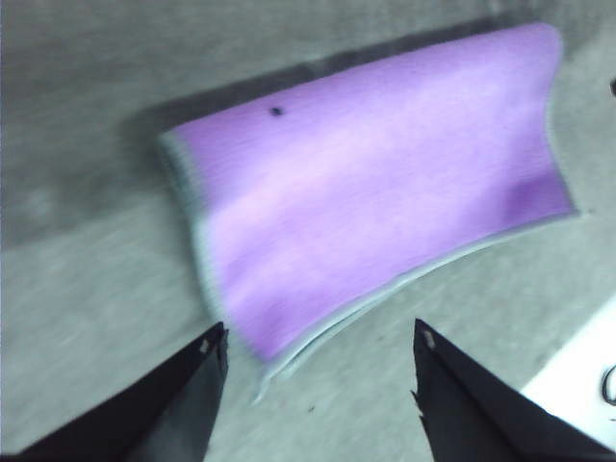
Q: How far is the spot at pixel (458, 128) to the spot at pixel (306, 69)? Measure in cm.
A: 9.5
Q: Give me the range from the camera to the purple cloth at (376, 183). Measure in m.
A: 0.221
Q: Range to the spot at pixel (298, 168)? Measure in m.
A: 0.188
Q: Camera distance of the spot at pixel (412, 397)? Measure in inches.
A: 11.8
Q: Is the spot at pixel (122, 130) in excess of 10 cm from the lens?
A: yes
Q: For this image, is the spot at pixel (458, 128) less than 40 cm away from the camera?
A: yes
